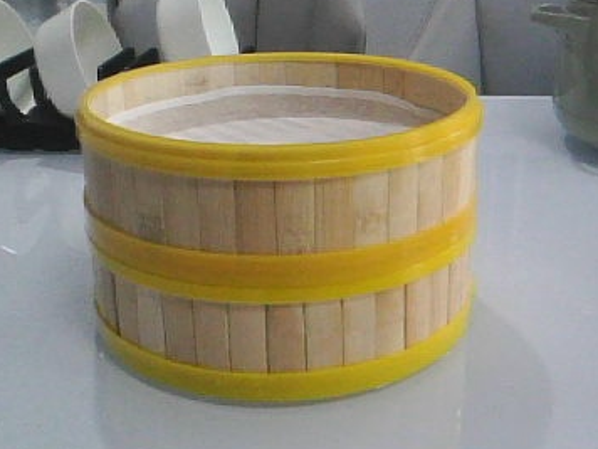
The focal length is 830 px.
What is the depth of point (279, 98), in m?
0.560
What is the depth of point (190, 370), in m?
0.401
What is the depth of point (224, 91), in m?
0.549
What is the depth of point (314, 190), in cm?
36.5
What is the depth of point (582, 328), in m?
0.473
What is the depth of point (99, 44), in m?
0.826
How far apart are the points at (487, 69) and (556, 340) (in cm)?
68.8
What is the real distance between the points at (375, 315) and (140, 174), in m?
0.128
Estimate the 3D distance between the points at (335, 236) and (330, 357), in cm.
6.1
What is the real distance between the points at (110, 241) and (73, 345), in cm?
8.6
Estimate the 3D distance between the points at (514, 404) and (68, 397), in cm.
22.2
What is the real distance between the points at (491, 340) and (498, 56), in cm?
70.1
